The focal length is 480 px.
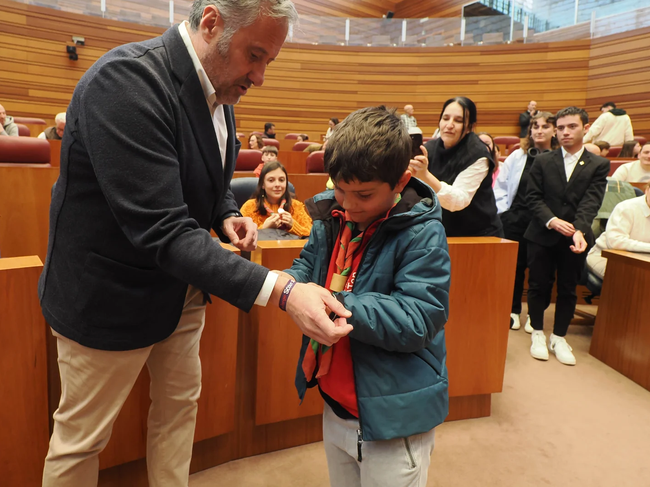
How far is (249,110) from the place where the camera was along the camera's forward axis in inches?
349

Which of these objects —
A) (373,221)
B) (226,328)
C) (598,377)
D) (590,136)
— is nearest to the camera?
(373,221)

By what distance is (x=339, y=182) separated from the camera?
2.65ft

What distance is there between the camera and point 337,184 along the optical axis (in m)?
0.82

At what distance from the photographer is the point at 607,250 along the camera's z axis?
2.50 metres

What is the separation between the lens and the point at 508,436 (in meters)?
1.78

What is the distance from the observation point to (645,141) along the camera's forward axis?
23.4ft

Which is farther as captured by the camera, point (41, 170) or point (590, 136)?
point (590, 136)

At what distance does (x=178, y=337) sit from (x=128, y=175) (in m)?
0.45

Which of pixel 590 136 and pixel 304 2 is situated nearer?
pixel 590 136

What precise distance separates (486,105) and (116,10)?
665 centimetres

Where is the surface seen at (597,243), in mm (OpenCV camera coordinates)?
(1498, 0, 2704)

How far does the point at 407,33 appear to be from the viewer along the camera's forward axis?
9.19 meters

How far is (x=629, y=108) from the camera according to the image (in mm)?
7715

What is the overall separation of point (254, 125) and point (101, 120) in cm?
855

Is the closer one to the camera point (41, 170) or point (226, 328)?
point (226, 328)

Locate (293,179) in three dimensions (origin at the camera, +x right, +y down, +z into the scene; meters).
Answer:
(-0.24, -0.49, 3.62)

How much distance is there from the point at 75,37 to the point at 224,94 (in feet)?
26.7

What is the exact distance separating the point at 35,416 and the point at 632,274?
247 cm

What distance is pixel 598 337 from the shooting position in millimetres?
2549

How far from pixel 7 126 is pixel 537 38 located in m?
8.32

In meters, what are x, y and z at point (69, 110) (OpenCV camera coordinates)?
(-0.45, -0.23, 0.81)

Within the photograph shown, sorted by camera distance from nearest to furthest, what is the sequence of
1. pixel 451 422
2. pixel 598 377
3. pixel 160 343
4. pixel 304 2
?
pixel 160 343 → pixel 451 422 → pixel 598 377 → pixel 304 2
